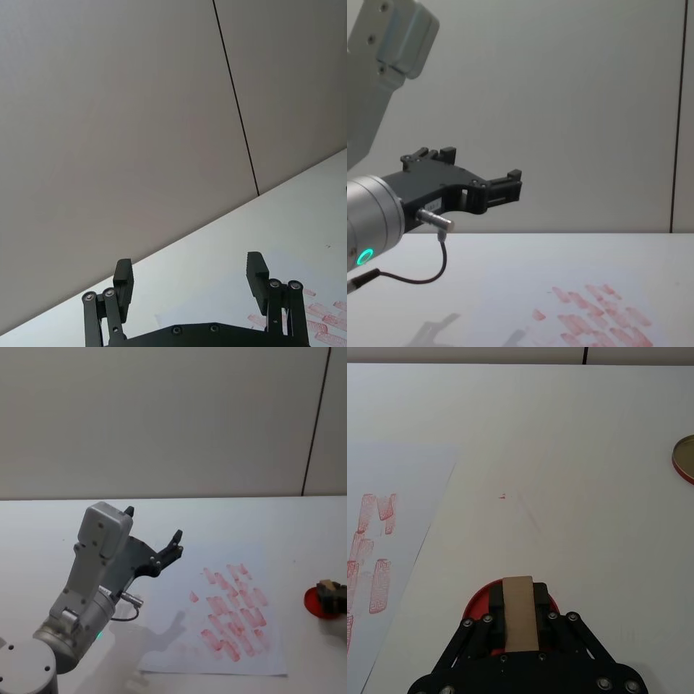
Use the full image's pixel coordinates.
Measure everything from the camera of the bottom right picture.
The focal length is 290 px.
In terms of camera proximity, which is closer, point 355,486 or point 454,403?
point 355,486

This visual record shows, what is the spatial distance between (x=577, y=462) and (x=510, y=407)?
10.4 centimetres

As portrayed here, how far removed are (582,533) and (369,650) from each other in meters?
0.174

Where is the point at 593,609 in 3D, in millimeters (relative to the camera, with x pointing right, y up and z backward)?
(50, -61, -195)

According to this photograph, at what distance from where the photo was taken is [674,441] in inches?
10.86

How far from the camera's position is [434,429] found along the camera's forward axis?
299mm

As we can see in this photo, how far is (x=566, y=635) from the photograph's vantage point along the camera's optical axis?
0.450 ft

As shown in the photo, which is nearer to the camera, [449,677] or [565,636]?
[449,677]

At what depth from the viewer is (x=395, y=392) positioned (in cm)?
33.4

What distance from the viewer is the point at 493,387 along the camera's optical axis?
0.328 metres

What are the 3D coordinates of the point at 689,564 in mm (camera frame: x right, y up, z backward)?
(123, -32, -211)

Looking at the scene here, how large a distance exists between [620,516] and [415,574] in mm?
169

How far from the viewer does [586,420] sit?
295 millimetres

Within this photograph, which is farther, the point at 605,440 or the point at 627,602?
the point at 605,440

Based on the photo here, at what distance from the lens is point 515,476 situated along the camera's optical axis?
26.2 centimetres

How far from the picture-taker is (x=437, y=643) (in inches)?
7.31

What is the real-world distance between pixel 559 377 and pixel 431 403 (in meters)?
0.152

